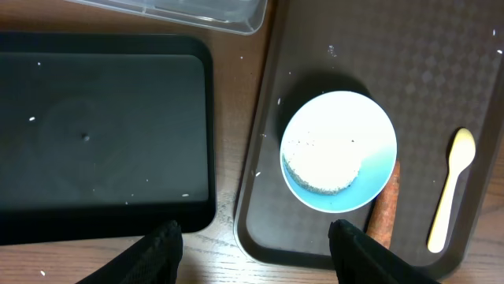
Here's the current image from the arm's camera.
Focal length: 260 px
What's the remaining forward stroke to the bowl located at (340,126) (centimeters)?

Around 19.3cm forward.

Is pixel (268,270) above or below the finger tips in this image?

In the image, pixel (268,270) is below the finger tips.

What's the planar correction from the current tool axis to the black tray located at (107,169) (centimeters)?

Move 15.4cm left and 7.1cm down.

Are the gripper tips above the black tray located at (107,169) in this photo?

No.

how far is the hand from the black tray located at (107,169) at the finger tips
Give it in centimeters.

roughly 23.2cm

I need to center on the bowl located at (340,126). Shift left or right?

Right, no doubt.

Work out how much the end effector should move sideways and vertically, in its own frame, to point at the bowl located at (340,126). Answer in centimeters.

You'd move 9.7cm right and 3.7cm down.

